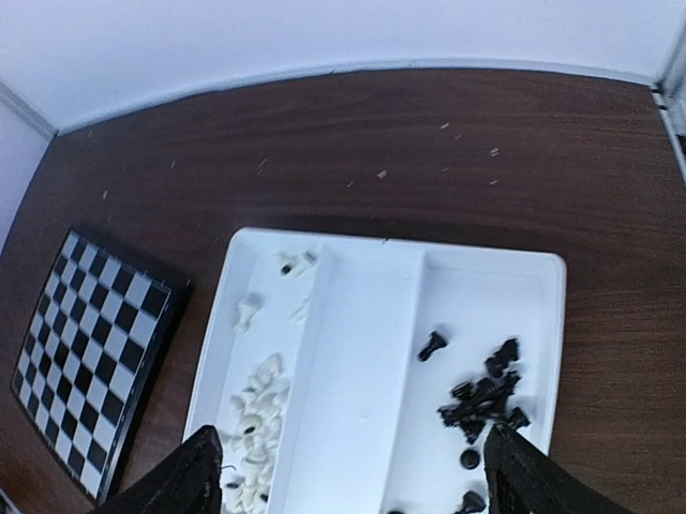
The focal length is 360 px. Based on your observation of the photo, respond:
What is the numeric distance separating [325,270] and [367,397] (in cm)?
10.8

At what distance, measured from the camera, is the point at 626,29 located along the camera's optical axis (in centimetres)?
27.9

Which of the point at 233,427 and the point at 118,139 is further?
the point at 118,139

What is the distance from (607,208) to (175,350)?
0.437 m

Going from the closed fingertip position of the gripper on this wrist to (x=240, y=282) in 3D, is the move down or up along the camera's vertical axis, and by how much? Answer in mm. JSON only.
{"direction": "up", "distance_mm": 29}

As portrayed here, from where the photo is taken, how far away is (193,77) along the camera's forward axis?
1.601 ft

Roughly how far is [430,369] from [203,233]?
269mm

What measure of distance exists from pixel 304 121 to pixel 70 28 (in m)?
0.452

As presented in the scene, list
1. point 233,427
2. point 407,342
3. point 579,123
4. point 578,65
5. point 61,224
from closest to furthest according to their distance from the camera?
point 407,342 → point 233,427 → point 579,123 → point 578,65 → point 61,224

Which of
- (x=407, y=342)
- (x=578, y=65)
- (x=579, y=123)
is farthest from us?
(x=578, y=65)

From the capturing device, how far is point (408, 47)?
39.3cm

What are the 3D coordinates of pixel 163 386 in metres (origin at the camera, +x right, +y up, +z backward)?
(-0.185, -0.132, -0.316)

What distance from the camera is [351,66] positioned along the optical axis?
421 millimetres

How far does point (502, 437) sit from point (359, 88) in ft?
1.320

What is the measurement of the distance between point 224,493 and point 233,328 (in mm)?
150

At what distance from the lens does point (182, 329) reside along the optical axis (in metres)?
0.335

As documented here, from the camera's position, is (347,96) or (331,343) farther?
(347,96)

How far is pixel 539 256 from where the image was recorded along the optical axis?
236 millimetres

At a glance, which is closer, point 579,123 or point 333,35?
point 579,123

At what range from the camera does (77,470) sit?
0.925 feet

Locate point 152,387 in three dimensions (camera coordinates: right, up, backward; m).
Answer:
(-0.198, -0.135, -0.316)

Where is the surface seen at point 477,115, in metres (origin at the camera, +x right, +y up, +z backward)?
(0.135, 0.146, -0.346)

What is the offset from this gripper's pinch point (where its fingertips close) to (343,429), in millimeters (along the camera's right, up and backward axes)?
(-5, -81, -167)

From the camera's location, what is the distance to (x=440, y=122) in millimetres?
353

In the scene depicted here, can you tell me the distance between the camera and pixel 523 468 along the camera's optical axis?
6.7cm

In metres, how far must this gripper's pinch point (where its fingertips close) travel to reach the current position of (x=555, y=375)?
0.176

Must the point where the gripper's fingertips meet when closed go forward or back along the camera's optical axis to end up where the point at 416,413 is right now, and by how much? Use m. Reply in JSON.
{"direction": "forward", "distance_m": 0.158}
